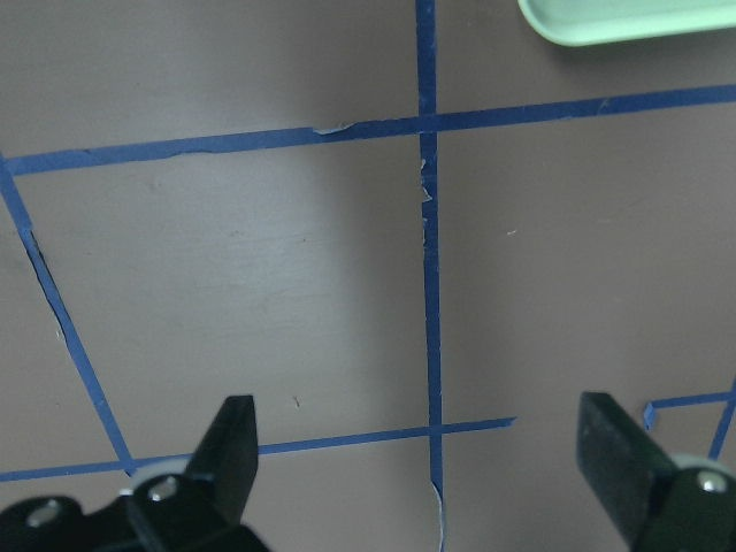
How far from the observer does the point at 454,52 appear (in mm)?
283

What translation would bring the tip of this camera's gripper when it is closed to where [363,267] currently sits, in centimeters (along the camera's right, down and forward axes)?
(-2.0, -4.3, 18.2)

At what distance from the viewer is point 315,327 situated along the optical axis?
361 mm

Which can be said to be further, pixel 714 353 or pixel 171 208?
pixel 714 353

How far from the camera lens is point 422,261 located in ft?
1.125

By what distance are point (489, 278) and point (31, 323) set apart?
0.975ft

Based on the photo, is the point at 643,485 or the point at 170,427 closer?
the point at 643,485

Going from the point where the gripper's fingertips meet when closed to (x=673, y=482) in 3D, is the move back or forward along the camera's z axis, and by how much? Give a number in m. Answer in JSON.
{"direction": "back", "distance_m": 0.057}

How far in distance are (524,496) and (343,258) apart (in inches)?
11.10

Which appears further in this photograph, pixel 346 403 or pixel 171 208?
pixel 346 403

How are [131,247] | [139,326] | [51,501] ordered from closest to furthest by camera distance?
1. [51,501]
2. [131,247]
3. [139,326]

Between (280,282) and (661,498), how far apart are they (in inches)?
10.62

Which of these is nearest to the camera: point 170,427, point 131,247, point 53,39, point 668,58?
point 53,39

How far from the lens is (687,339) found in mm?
391

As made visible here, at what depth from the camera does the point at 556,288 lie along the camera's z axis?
361mm

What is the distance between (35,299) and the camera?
1.103 ft

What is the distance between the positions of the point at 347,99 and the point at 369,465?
28.5cm

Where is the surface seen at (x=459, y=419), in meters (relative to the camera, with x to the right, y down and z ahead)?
(0.063, 0.112, 0.414)

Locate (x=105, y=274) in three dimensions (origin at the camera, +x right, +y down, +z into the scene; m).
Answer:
(-0.168, 0.000, 0.331)

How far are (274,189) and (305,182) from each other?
0.019 metres

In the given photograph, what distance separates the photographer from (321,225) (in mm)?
326

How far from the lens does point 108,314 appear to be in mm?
345

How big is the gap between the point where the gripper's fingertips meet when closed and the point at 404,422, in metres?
0.262

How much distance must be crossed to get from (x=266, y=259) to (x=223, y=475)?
0.746 feet

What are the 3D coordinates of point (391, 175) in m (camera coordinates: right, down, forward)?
(0.008, -0.058, 0.313)

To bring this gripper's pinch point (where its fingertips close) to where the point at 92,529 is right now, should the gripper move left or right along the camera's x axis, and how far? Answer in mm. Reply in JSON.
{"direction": "left", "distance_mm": 62}

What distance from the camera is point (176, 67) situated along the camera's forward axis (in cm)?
27.7
